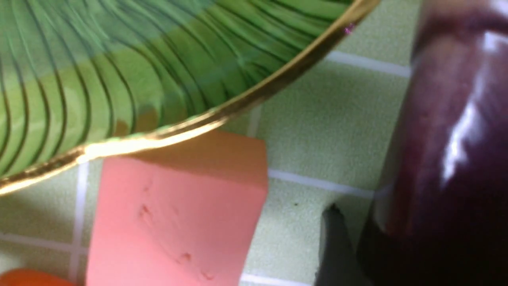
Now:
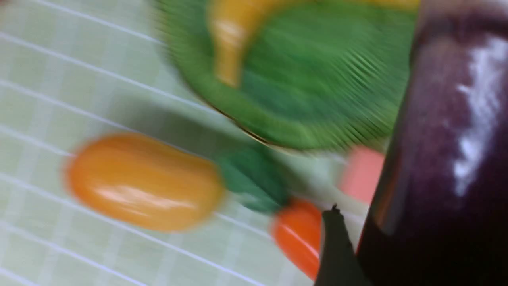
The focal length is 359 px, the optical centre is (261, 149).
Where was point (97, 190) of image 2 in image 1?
out of view
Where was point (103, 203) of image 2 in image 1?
out of view
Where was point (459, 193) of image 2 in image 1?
moved
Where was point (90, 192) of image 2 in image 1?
out of view
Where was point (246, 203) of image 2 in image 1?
out of view
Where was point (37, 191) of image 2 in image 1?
out of view
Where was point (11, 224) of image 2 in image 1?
out of view
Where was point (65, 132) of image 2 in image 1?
out of view
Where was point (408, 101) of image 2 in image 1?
on the gripper
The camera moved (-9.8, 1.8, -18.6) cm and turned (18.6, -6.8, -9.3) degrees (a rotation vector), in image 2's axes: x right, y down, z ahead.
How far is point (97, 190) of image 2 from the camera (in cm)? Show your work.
Same point in image 1: out of view, so can't triangulate
Estimated depth ≈ 25.8 cm
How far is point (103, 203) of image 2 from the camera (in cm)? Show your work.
Same point in image 1: out of view, so can't triangulate
Estimated depth ≈ 26.1 cm
